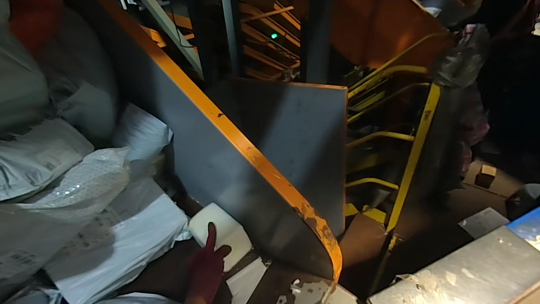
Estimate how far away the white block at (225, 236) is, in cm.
66.7
